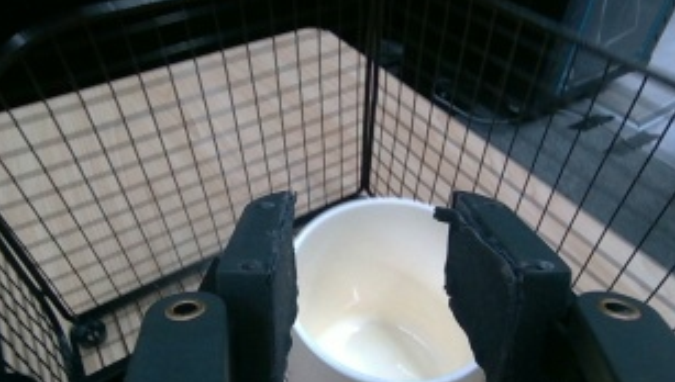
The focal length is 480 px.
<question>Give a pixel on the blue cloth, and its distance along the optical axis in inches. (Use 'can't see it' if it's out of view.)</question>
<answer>can't see it</answer>
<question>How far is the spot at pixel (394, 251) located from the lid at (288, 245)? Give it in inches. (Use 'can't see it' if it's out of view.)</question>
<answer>can't see it</answer>
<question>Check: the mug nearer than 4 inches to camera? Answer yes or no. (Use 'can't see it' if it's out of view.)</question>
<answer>no</answer>
